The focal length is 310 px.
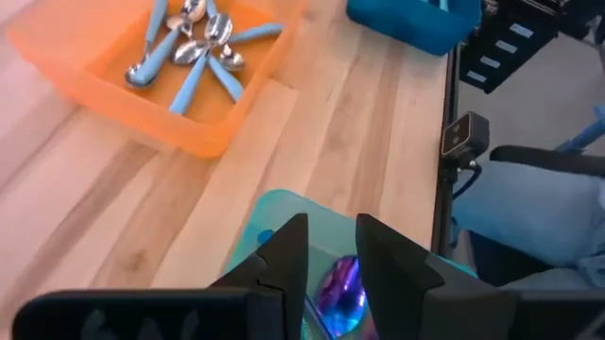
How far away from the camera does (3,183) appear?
245 millimetres

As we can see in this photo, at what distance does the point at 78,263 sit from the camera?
0.766 feet

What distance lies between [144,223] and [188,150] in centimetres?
7.8

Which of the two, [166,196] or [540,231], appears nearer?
[166,196]

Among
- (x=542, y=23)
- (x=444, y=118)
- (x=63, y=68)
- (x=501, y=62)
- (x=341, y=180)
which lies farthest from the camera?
(x=501, y=62)

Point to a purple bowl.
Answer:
(342, 289)

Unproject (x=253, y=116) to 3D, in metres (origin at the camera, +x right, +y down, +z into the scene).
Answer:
(-0.056, -0.062, 0.335)

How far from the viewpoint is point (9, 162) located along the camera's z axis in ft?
0.832

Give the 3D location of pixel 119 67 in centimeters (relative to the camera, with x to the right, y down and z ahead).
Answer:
(-19.7, -11.2, 32.1)

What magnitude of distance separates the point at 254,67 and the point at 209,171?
5.83 inches

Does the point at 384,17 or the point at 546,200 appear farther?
the point at 546,200

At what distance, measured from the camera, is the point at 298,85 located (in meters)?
0.371

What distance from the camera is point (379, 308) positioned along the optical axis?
3.26 inches

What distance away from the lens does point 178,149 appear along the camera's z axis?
0.296 m

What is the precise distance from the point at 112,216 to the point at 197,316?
265 millimetres

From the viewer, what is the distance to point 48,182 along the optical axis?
0.254m

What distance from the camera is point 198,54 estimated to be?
0.346 meters

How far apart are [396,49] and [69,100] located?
410 mm
